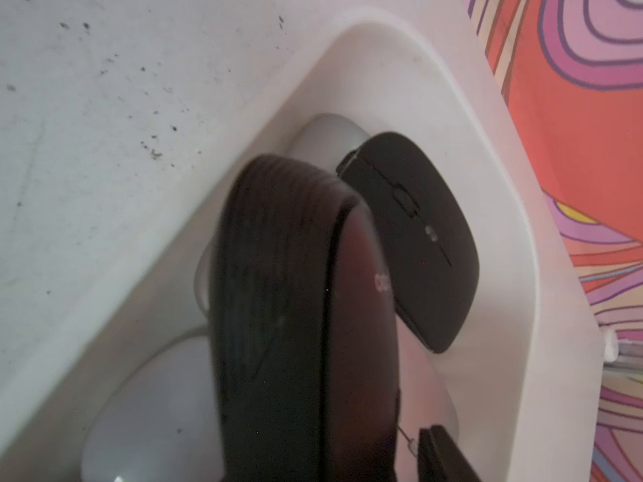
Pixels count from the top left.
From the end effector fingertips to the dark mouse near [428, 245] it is 8 centimeters.
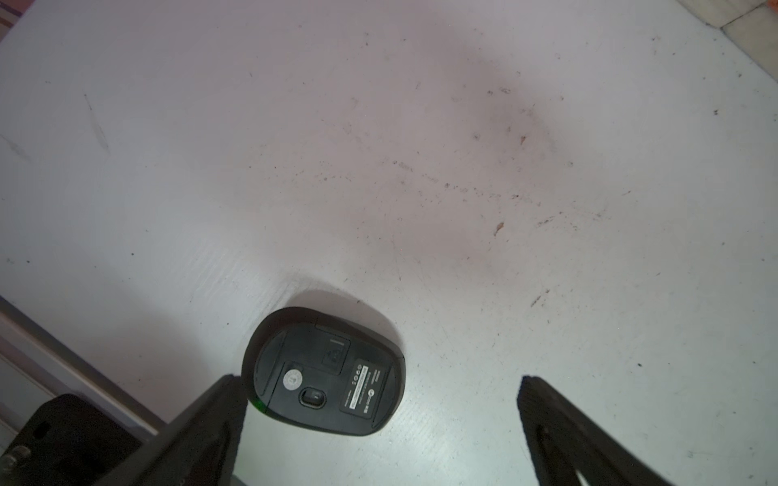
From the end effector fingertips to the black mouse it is 8 centimeters.
